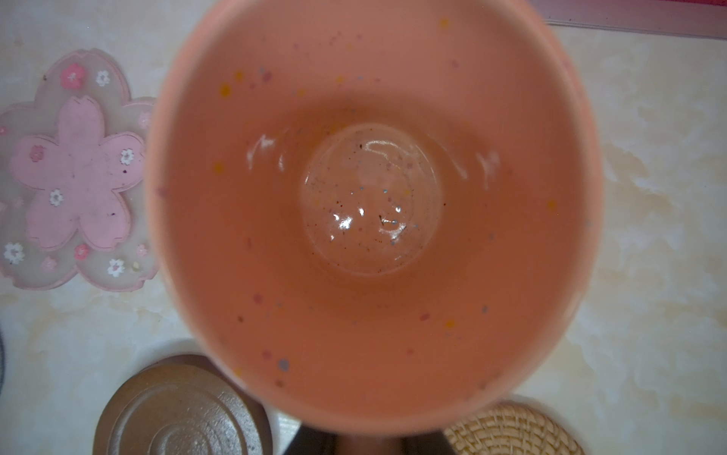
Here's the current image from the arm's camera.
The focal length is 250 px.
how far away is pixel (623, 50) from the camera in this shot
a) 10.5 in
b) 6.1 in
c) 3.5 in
b) 6.1 in
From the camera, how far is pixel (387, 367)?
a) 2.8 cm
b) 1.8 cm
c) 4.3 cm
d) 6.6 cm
d) 6.6 cm
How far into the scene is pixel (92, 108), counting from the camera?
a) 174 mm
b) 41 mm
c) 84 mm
a) 174 mm
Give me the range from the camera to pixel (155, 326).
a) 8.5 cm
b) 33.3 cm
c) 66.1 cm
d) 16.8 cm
d) 16.8 cm
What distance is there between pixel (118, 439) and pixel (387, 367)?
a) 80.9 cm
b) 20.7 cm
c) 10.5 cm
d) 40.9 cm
b) 20.7 cm
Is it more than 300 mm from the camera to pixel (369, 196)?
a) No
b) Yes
a) No
